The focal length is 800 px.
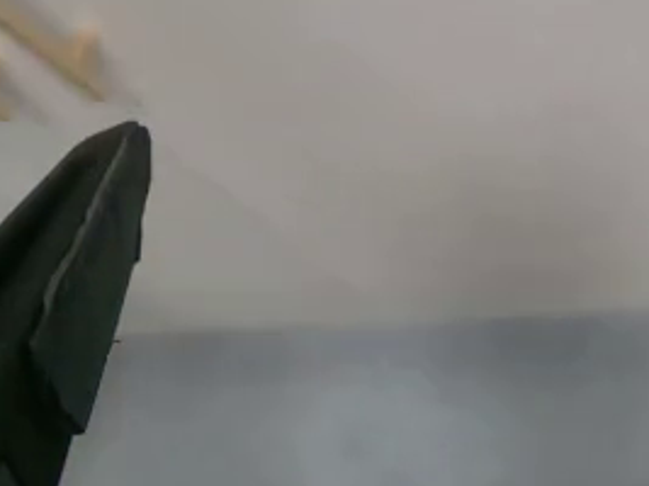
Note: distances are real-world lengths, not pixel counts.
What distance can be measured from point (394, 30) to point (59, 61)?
195 millimetres

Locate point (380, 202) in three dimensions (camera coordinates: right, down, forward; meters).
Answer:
(0.038, -0.027, 0.530)

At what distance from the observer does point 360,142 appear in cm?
47.0

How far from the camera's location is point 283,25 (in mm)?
391

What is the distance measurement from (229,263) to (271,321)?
0.116 metres

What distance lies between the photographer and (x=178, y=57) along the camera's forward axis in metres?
0.427

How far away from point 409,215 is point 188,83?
17.6cm

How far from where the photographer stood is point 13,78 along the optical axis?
0.472 m

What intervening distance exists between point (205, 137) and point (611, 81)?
0.800 feet

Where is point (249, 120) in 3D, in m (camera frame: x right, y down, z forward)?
(-0.043, -0.073, 0.470)

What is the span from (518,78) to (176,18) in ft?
0.580

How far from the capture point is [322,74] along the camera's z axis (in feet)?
1.376

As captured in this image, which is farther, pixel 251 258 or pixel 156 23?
pixel 251 258

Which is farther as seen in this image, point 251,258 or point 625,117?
point 251,258

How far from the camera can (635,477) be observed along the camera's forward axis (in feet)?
2.508

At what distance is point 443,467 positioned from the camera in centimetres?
87.0

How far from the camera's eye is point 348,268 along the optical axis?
0.625 m

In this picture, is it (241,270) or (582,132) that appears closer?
(582,132)

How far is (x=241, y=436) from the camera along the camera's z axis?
3.366ft

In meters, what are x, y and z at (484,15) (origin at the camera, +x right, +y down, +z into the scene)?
(0.076, -0.107, 0.360)

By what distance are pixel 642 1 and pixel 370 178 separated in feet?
0.699
